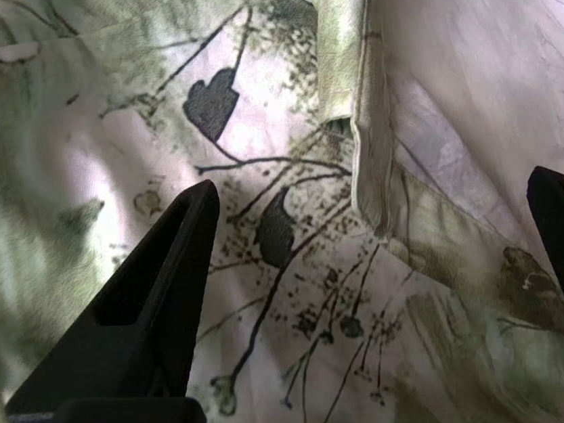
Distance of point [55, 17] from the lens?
13.7 cm

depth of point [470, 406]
15.1 cm

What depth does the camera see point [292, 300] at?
14.1 cm

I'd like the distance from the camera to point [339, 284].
14.4 cm

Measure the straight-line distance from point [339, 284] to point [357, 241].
1.6 cm

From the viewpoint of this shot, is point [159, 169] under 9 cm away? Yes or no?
no

